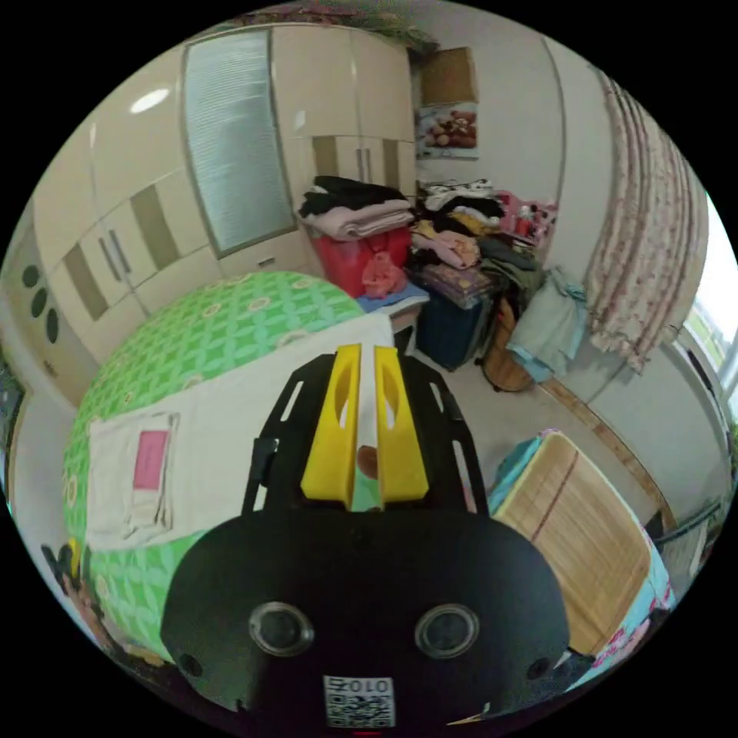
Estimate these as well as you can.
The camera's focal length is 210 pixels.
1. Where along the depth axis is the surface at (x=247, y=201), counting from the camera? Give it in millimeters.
Approx. 744 millimeters
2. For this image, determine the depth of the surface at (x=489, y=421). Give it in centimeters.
Approx. 115.5 centimeters
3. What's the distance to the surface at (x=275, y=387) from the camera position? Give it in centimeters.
Approx. 33.8 centimeters
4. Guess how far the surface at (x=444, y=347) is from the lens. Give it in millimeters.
Approx. 1340 millimeters
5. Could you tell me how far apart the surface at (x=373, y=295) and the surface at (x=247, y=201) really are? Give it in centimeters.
Approx. 83.0 centimeters
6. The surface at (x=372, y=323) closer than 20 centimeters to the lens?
No
